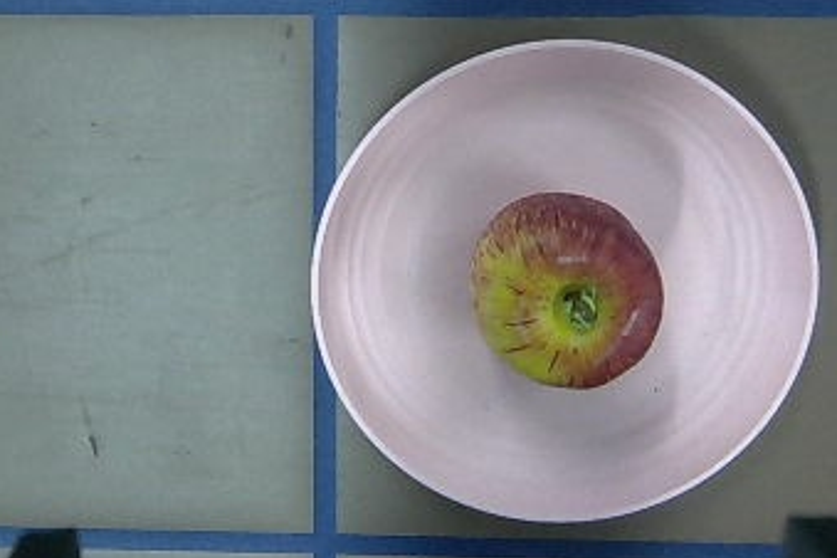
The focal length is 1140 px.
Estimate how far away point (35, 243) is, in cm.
48.7
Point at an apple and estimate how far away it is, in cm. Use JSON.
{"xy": [569, 295], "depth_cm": 40.6}
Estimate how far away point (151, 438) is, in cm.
50.3
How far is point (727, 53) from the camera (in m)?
0.459
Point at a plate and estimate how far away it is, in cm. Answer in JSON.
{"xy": [403, 364], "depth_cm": 48.3}
